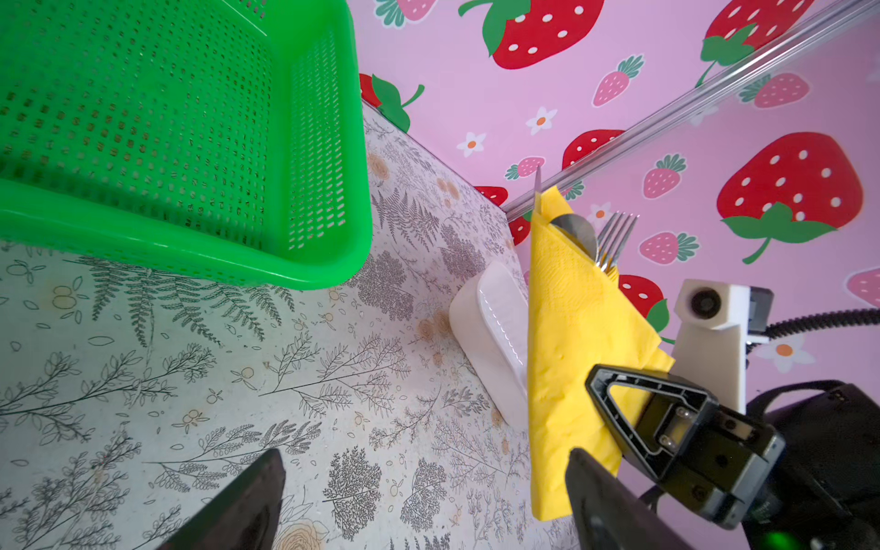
1. To place the spoon bowl at (576, 233) at the green perforated basket at (190, 142), which direction across the image would it travel, left or right? Answer in JSON.
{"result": "left"}
2. For the fork at (614, 233) to reach the location of the green perforated basket at (190, 142), what distances along the camera's left/right, up/down and forward/back are needed? In centimetres, please. A rough figure will do. Count right and down and forward as positive. Answer in JSON.
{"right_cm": -32, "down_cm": -8, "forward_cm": 7}
3. With the green perforated basket at (190, 142) as the fixed target, is the spoon bowl at (576, 233) moved down or up in the image? Answer in JSON.
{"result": "up"}
